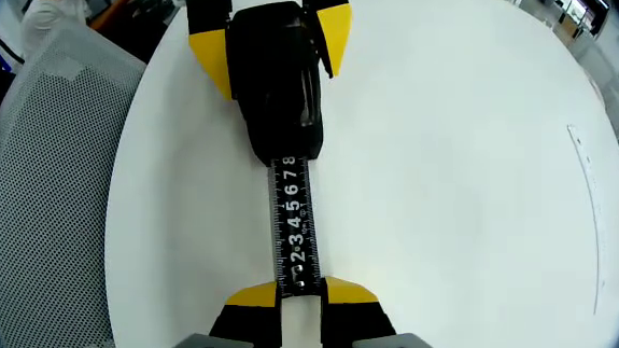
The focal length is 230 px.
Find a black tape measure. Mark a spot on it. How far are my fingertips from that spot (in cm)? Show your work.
Where the fingertips would meet: at (310, 279), depth: about 12.5 cm
Black tape measure: at (298, 277), depth: about 11.5 cm
Ahead = object depth - fingertip depth = 11.5 - 12.5 = -1.0 cm
Right of the fingertips: about -0.7 cm
Down from the fingertips: about -0.6 cm
Distance = sqrt(ahead^2 + right^2 + down^2) = sqrt((-1.0)^2 + (-0.7)^2 + (-0.6)^2) = 1.4 cm
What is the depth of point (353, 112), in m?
0.163
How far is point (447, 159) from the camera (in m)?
0.144
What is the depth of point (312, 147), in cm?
13.6
